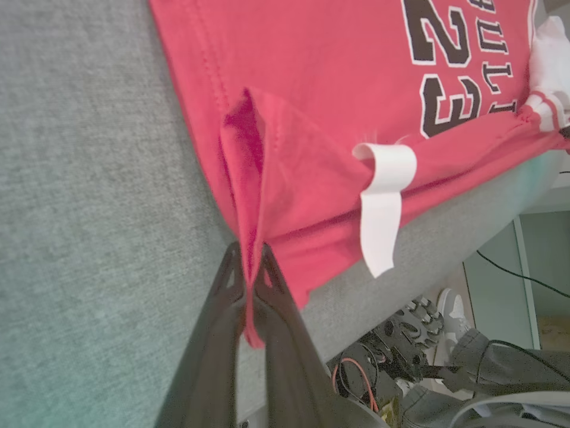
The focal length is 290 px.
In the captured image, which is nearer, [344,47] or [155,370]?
[155,370]

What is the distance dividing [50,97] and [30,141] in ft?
0.048

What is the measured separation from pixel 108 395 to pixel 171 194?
0.243 feet

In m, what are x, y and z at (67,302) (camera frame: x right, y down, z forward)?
(-0.068, 0.028, 0.082)

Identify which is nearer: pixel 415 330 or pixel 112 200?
pixel 112 200

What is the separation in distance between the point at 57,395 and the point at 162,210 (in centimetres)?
6.9

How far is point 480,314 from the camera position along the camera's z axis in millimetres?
1131

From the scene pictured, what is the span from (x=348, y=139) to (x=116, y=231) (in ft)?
0.384

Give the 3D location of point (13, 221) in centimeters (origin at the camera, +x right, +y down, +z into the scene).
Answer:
(-7.8, 0.2, 7.3)

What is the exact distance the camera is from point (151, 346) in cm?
10.0

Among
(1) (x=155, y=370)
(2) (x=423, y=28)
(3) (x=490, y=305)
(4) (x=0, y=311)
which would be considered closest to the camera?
(4) (x=0, y=311)

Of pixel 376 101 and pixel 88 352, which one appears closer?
pixel 88 352

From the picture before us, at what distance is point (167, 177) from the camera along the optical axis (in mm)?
101

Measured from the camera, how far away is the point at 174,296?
0.342 feet

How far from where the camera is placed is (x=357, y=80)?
0.519 feet

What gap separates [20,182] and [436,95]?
22.9cm

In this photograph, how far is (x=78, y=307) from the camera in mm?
84

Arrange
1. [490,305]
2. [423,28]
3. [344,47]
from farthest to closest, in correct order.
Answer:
[490,305], [423,28], [344,47]

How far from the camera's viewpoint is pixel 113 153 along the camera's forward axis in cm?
9.0

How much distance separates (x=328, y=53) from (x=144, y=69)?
0.087 meters

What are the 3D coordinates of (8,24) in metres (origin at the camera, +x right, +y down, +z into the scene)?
(-0.078, -0.055, 0.072)

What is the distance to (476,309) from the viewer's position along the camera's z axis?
113.4cm

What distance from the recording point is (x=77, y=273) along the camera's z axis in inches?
3.30
